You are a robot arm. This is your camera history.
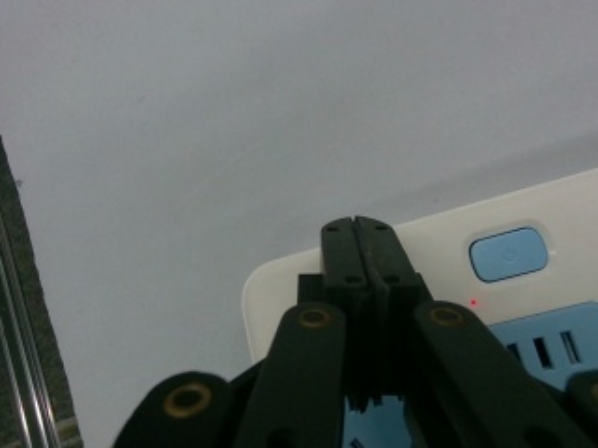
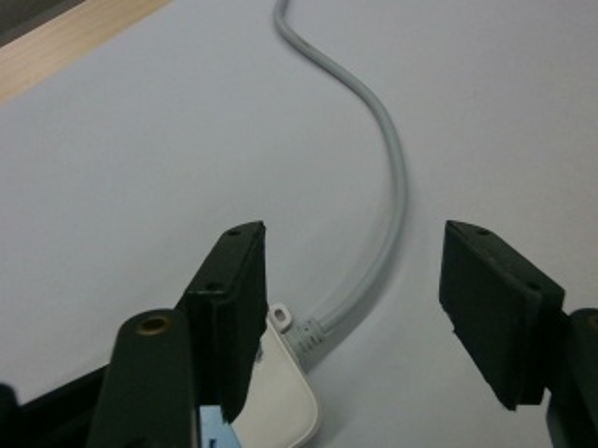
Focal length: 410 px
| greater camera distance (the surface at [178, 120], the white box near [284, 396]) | surface at [178, 120] |
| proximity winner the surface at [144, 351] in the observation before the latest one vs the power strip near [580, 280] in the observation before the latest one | power strip near [580, 280] in the observation before the latest one |
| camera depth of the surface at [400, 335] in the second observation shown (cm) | 19.6 |
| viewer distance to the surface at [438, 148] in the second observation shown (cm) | 24.6 |
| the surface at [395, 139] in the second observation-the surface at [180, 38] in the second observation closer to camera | surface at [395, 139] in the second observation |
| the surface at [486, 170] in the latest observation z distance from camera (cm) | 23.5 |
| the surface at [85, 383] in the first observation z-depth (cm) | 16.3 |
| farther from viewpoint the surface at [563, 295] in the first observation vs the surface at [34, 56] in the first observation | surface at [34, 56] in the first observation |
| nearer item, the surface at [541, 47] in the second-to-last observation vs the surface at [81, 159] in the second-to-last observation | surface at [541, 47] in the second-to-last observation |
